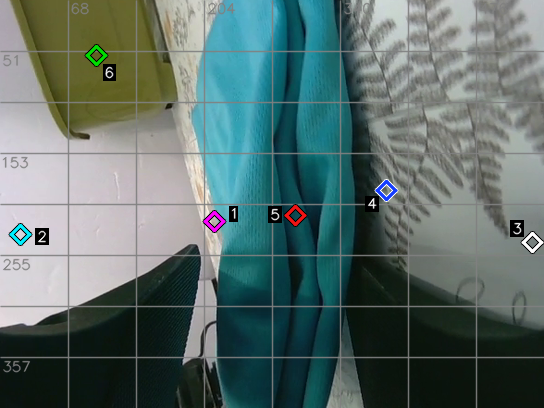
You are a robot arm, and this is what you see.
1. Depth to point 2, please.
70.1 cm
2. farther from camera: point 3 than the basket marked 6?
nope
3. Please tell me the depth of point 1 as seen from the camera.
56.0 cm
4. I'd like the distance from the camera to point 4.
11.3 cm
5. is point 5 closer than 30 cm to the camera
yep
